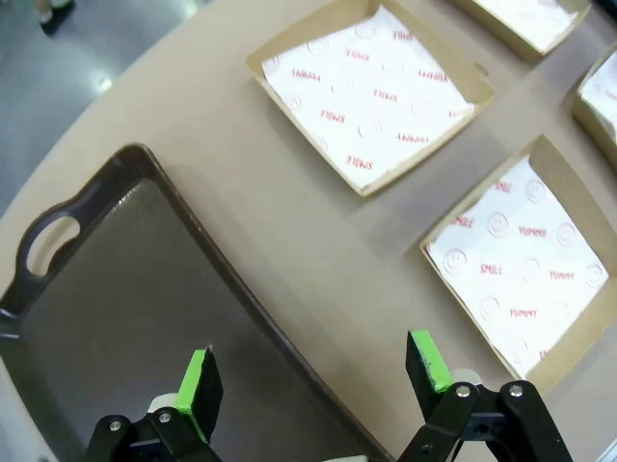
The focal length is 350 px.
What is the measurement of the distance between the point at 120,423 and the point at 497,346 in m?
0.24

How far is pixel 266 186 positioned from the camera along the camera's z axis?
256 millimetres

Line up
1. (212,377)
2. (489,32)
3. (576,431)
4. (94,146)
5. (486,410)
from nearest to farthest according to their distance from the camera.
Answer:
(486,410) → (212,377) → (576,431) → (489,32) → (94,146)

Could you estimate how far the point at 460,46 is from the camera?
0.25m

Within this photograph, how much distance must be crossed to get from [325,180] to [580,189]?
0.20 meters

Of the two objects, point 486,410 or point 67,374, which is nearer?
point 486,410

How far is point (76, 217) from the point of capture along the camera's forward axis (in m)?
0.26

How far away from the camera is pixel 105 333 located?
25.8 cm

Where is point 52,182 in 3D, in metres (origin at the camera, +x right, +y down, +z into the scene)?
(-0.263, -0.055, 0.288)

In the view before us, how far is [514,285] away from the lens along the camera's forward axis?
22.4cm

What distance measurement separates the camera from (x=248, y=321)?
24.4 centimetres

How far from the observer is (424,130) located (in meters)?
0.24

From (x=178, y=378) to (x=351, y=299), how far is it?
14.8cm

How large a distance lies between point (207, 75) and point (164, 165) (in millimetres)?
88

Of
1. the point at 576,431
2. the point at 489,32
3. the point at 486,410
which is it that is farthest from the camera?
the point at 489,32

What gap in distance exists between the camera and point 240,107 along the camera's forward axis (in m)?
0.27

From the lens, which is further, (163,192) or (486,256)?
(163,192)

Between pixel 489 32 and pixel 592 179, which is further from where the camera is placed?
pixel 489 32

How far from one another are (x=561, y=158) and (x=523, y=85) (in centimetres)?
8.1

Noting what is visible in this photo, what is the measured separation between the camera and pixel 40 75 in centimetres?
109.7

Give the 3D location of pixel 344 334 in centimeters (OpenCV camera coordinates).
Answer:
(2.5, 6.9, 23.6)

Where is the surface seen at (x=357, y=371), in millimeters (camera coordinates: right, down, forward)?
(34, 95, 232)

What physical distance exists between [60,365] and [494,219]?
1.323ft
